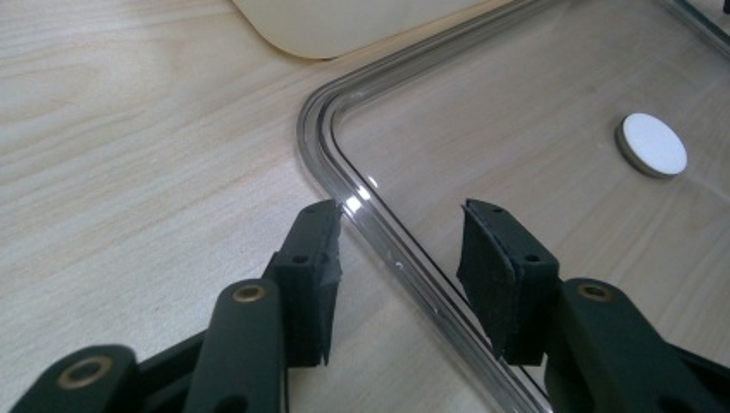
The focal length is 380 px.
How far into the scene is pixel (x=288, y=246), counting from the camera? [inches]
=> 3.1 inches
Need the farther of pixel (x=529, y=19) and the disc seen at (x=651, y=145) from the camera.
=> pixel (x=529, y=19)
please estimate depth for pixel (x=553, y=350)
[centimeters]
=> 7.0 centimeters
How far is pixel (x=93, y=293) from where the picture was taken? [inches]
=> 4.0 inches
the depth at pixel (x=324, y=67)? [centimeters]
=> 15.5 centimeters
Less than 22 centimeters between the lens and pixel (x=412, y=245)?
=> yes
